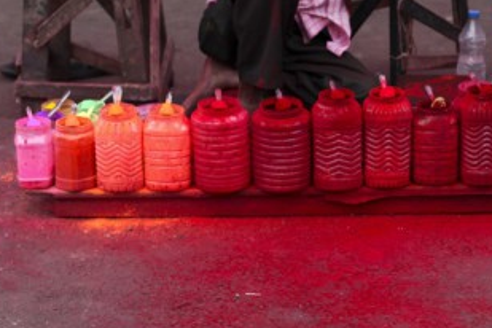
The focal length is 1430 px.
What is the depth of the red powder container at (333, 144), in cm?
488.7
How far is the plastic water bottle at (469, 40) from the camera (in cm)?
613.3
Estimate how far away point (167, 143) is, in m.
4.887
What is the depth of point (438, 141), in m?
4.926
